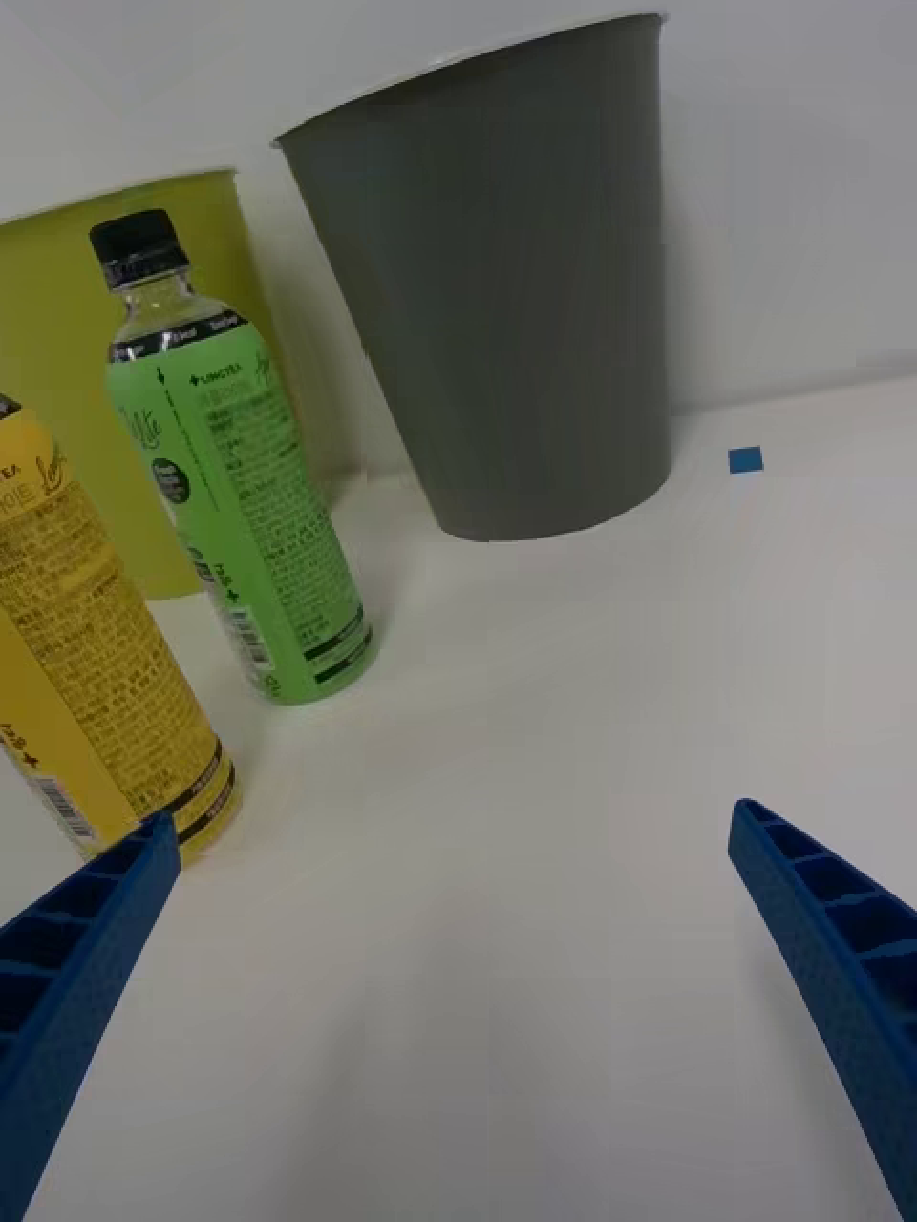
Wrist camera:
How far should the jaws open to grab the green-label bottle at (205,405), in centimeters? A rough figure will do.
6

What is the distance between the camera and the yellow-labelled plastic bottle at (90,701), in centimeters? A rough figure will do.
24

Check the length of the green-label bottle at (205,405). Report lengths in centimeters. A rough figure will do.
20

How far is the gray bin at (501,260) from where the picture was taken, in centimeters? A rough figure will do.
35

